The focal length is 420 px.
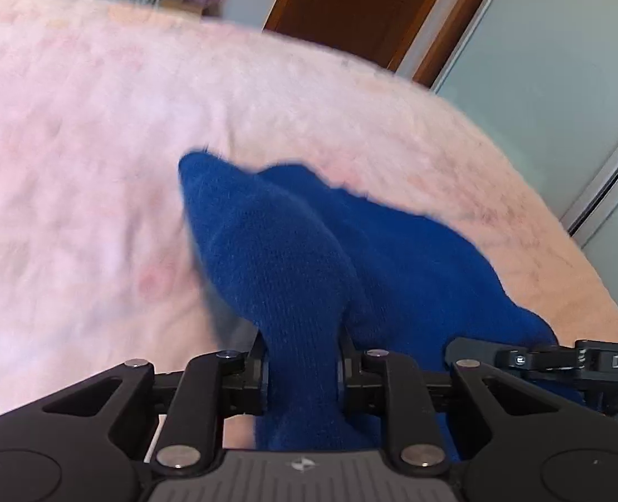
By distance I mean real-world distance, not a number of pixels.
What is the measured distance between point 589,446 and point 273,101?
1.420 ft

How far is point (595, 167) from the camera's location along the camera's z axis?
790 mm

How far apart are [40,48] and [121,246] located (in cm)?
27.6

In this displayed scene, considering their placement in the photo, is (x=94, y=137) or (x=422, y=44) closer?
(x=94, y=137)

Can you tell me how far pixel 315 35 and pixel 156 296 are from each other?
236.0cm

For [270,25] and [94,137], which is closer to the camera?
[94,137]

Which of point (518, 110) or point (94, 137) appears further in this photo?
point (518, 110)

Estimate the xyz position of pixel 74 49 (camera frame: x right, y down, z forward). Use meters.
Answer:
(-0.239, -0.204, 0.338)

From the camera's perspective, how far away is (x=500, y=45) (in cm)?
108.8

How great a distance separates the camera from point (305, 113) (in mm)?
442

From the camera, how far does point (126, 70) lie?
35.1 cm

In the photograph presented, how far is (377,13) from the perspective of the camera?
2.155 m

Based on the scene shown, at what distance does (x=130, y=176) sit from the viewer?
25.4 centimetres

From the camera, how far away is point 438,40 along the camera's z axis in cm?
128.7

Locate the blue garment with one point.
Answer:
(301, 265)

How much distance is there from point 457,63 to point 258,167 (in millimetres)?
1233

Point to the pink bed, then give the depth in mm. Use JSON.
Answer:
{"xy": [28, 153], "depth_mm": 221}

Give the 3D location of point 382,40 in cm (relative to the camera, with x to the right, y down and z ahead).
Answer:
(46.3, -129.1, 230.0)

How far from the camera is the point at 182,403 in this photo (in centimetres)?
7.7
